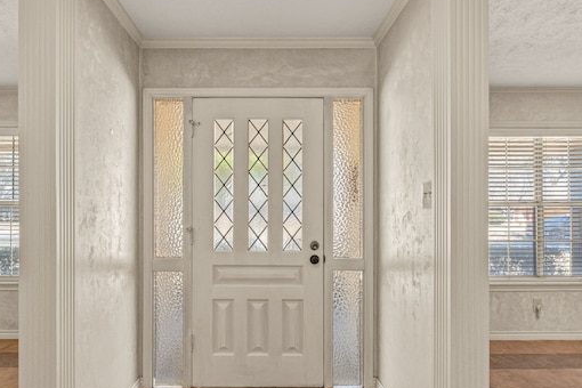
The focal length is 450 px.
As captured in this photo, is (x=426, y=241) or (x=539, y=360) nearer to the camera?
(x=426, y=241)

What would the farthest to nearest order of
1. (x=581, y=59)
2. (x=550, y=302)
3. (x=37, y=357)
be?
(x=550, y=302), (x=581, y=59), (x=37, y=357)

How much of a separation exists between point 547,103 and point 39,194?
4771 mm

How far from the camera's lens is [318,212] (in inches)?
132

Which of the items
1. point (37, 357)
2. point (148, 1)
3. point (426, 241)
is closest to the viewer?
point (37, 357)

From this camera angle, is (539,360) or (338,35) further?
(539,360)

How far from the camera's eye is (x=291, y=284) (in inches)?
132

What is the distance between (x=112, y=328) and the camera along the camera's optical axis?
8.71 ft

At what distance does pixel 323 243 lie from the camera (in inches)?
133

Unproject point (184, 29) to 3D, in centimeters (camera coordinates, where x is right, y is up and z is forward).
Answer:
(-74, 114, 314)

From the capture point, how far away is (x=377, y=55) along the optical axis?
11.2 ft

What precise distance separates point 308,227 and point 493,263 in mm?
2440

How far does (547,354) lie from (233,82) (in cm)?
369

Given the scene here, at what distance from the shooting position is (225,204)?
3335 mm

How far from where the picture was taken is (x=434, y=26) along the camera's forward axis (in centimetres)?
220

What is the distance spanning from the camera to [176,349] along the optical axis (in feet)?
10.8

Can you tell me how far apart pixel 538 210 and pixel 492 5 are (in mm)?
2638

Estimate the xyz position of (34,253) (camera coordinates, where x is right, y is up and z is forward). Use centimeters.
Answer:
(-107, -25, 182)

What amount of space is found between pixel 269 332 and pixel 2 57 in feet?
10.1

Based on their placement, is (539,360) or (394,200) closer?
(394,200)

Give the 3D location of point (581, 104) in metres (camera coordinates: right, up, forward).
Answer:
(2.93, 0.90, 4.80)

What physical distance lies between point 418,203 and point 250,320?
5.16ft

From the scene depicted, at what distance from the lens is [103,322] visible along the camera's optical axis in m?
2.49
